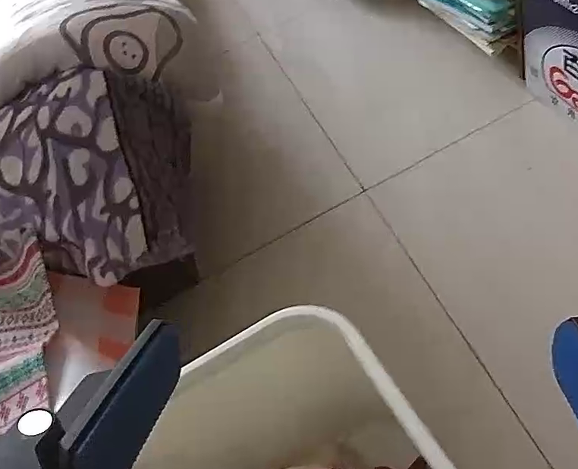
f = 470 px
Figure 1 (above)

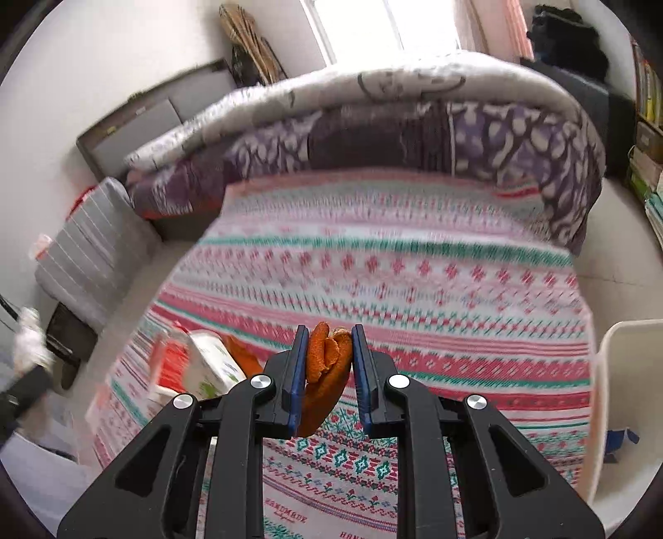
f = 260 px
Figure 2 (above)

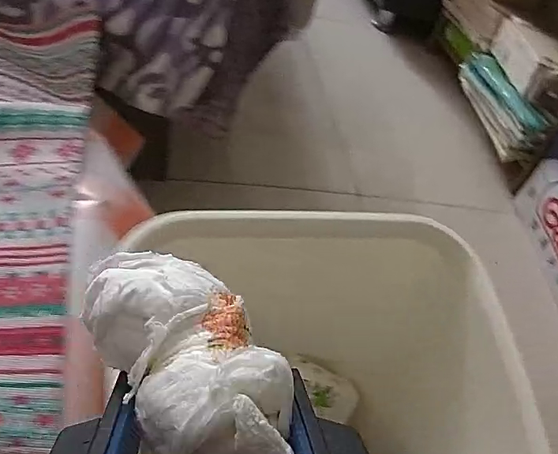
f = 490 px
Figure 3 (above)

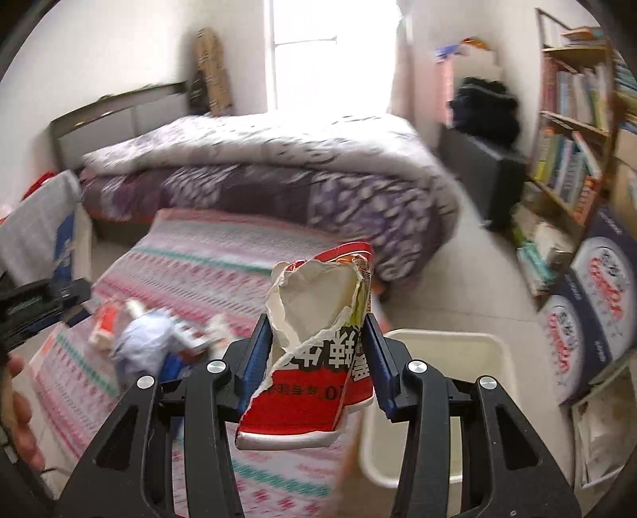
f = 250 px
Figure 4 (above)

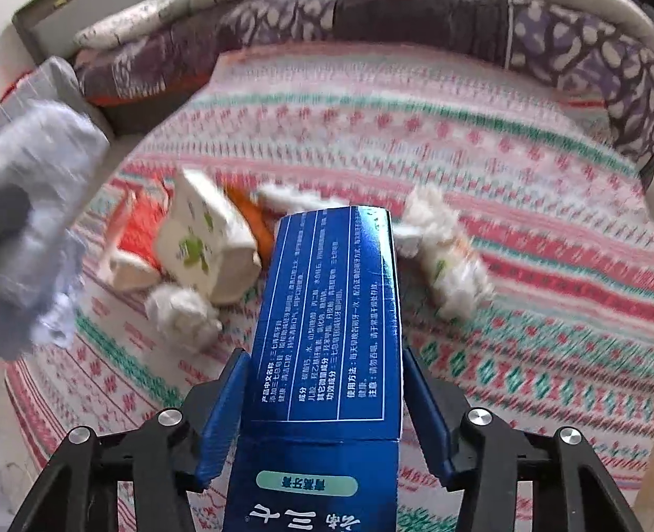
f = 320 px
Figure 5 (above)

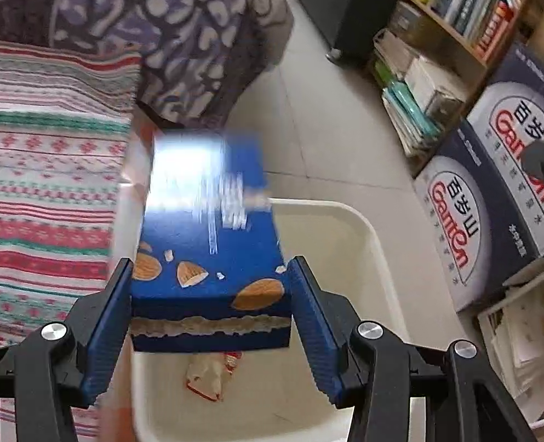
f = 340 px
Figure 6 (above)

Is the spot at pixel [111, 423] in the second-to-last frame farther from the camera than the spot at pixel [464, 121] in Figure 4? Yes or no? No.
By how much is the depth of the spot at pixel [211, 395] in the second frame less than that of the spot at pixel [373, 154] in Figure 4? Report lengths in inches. 14 inches.
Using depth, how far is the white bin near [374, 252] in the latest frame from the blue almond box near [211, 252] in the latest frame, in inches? 9 inches.
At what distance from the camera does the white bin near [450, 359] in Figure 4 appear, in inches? 13 inches.
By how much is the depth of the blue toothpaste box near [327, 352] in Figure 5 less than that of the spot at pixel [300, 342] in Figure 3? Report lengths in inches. 10 inches.
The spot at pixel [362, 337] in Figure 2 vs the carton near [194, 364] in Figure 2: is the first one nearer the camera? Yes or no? Yes.
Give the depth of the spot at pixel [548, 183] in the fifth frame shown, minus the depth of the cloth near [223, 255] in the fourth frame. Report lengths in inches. -10 inches.
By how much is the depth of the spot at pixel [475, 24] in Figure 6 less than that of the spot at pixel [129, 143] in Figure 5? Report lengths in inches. 16 inches.
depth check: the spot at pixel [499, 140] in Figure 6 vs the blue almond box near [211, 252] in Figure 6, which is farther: The spot at pixel [499, 140] in Figure 6.
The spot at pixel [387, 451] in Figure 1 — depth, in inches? 18 inches.
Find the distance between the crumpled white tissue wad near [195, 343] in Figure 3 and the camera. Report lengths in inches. 4 inches.
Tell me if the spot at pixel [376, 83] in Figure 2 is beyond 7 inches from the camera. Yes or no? Yes.
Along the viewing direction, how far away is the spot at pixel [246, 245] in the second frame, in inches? 15 inches.
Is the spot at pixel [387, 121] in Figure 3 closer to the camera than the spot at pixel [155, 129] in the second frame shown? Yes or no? Yes.
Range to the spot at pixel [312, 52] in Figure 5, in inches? 17 inches.
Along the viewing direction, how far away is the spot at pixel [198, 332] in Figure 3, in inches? 4 inches.
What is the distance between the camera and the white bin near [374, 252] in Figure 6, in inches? 13 inches.
